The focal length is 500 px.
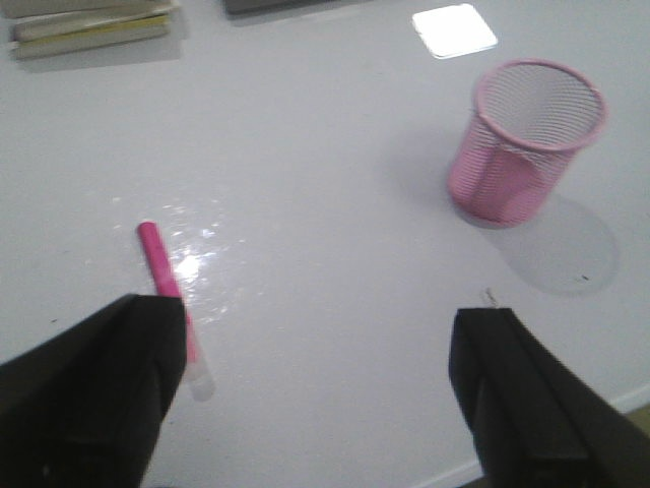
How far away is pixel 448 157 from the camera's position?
1.449ft

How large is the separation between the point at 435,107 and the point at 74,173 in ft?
1.078

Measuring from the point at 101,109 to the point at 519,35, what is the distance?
0.431 metres

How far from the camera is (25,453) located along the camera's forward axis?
0.066 m

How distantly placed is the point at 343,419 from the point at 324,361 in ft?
0.129

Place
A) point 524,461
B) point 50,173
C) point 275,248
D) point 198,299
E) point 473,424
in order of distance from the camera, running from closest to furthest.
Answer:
1. point 524,461
2. point 473,424
3. point 198,299
4. point 275,248
5. point 50,173

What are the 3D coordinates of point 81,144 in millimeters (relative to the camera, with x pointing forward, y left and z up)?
(445, 216, 68)

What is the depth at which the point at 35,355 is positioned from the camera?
0.080 metres

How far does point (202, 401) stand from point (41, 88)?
34.7cm

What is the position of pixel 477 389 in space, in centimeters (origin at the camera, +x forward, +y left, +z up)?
(9.0, -2.7, -3.0)

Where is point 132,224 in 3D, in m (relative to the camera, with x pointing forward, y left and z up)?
(0.401, 0.155, -0.002)

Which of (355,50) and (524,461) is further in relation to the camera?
(355,50)

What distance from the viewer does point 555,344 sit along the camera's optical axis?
1.156 feet

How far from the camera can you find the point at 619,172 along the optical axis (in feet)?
1.426

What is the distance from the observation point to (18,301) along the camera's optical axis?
0.365 m

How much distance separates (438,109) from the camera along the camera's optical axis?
47.4cm

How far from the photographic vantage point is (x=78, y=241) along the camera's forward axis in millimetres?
392

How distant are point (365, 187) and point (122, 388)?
35.5 cm

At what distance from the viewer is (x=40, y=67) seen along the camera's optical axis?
498 mm

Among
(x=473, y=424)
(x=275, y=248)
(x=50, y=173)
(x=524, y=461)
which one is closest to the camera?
(x=524, y=461)

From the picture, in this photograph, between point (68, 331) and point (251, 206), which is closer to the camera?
point (68, 331)

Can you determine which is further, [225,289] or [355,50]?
[355,50]

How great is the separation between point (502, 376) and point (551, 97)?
33.8 centimetres
